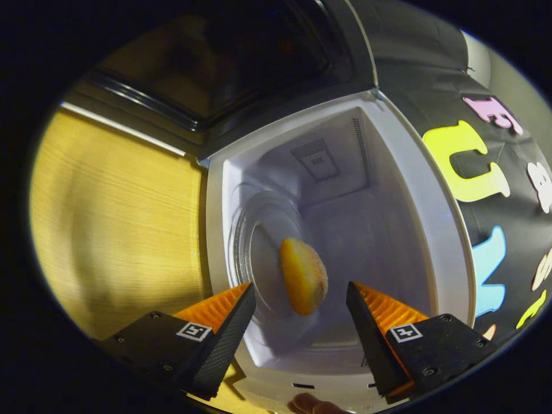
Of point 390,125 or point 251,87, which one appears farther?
point 251,87

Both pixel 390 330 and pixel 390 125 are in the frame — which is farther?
pixel 390 125

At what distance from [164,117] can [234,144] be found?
9.1 centimetres

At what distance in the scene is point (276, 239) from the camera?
23.5 centimetres

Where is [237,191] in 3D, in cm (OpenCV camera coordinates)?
(-4.4, -2.0, 20.6)

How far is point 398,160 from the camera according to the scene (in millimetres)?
106

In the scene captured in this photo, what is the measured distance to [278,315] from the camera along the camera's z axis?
0.597 feet

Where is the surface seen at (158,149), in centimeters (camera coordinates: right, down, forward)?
(-14.2, -7.5, 17.5)

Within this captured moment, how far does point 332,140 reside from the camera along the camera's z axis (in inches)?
7.84

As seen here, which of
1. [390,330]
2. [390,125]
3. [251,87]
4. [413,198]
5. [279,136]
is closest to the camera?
[390,330]

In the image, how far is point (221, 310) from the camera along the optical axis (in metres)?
0.101

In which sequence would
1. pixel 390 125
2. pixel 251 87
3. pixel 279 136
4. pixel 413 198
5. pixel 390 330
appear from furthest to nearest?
pixel 279 136
pixel 251 87
pixel 390 125
pixel 413 198
pixel 390 330

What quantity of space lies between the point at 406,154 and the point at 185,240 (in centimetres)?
22.1

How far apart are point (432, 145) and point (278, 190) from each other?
50.3cm

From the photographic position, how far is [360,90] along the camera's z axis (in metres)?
0.132

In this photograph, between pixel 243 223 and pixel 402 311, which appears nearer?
pixel 402 311

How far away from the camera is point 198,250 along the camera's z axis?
186 mm

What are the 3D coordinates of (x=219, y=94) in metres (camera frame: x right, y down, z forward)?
(-0.061, -0.126, 0.144)

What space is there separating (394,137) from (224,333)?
188 millimetres

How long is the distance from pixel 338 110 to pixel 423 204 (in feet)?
0.405

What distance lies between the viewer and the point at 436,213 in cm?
8.3

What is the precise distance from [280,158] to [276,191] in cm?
6.6

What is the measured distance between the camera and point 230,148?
200 mm
